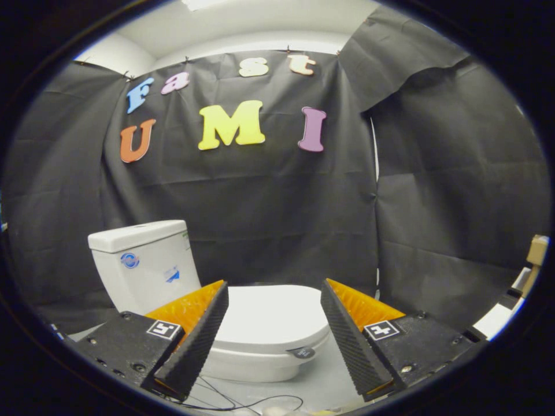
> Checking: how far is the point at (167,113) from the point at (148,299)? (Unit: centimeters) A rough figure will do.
125 cm
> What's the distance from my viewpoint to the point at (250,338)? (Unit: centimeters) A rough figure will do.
33 cm
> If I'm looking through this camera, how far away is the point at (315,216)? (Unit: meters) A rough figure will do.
1.06 m
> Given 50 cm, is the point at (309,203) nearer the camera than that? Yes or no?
no
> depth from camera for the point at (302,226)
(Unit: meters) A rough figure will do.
1.07 m
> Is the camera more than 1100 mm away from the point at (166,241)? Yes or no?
no
